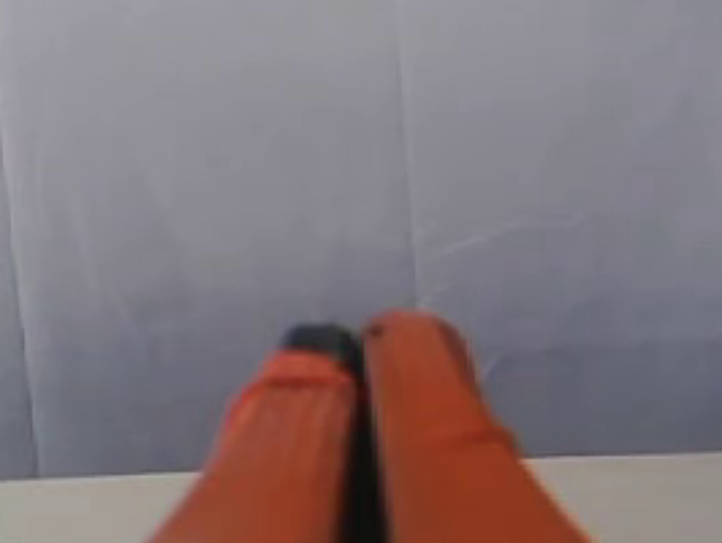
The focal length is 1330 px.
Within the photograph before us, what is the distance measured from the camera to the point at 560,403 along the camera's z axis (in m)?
0.847

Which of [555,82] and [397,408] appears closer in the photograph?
[397,408]

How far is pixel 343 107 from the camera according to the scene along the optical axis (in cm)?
79.9

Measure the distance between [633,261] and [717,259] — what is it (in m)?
0.050

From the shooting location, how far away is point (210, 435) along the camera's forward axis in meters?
0.876

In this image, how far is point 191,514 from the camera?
0.287 feet

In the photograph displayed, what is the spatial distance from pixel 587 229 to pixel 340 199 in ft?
0.493

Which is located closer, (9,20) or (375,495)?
(375,495)

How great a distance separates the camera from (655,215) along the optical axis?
0.805 metres

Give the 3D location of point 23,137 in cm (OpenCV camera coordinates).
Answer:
(-20.8, -8.2, 82.2)

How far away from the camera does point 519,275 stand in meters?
0.823

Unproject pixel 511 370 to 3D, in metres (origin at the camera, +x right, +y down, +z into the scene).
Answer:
(0.093, 0.060, 0.843)

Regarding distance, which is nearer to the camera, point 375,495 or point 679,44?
point 375,495

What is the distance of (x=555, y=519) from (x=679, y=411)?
0.779 meters

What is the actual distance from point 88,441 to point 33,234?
13.9 centimetres

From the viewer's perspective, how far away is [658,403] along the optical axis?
2.765 ft

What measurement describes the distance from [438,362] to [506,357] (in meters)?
0.739

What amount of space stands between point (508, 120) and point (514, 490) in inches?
28.11

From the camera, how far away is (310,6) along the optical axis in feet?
2.558

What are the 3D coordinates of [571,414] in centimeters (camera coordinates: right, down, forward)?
(13.0, 8.6, 84.9)

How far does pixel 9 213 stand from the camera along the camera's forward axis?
0.840 metres
